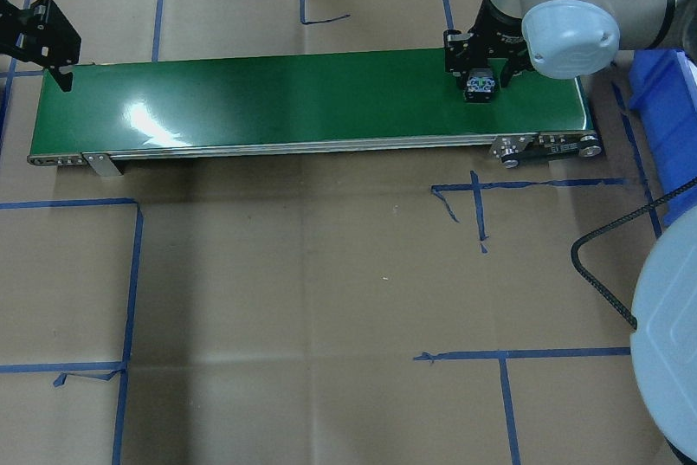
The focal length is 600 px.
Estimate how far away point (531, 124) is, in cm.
83.2
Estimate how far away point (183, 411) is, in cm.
77.1
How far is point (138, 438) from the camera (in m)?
0.762
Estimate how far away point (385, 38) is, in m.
0.992
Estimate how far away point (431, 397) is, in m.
0.762
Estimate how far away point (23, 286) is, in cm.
84.9
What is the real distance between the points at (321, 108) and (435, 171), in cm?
19.3
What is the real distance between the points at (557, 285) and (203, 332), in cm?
47.8
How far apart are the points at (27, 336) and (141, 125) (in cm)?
32.9
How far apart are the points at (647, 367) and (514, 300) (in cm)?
53.6
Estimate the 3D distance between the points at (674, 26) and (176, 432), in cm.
69.4
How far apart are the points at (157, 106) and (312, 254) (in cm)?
30.9
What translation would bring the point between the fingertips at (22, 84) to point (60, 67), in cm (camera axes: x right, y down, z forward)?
5.0, -0.9, -3.4
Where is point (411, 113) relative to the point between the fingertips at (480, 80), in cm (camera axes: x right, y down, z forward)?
-9.9, 4.6, -0.5
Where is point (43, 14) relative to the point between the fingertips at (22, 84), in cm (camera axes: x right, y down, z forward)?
6.1, -3.9, -9.7
